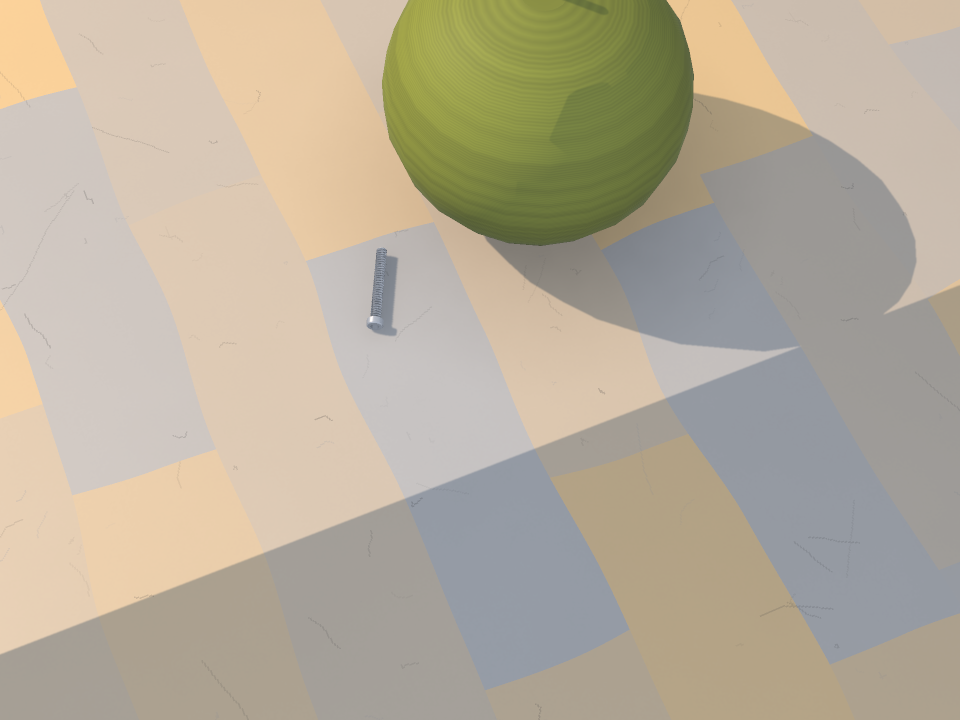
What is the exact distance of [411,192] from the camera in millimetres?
426

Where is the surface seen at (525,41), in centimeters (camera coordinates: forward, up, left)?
(35.7, 7.7, -1.1)

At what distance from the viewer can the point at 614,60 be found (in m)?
0.359

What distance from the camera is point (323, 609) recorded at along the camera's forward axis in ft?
1.203

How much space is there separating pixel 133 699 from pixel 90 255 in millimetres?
128

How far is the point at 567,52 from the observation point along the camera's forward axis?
0.356 metres

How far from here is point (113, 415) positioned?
1.284 ft

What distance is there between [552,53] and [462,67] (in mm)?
22

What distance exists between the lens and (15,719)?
0.353 metres

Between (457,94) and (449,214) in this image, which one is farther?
(449,214)

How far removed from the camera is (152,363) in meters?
0.399

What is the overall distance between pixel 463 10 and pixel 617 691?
170 mm

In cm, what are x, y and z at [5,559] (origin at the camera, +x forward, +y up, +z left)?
(37.2, -5.0, 11.9)

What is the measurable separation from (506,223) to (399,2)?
4.54 inches

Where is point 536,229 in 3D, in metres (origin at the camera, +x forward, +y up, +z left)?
(0.380, 0.034, -0.015)

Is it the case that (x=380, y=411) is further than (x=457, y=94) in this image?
Yes

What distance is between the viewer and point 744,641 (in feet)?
1.193

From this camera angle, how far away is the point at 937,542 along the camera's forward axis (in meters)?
0.376

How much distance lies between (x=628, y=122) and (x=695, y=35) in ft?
0.343

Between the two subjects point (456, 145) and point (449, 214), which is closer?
point (456, 145)

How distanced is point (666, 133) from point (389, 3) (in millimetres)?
126
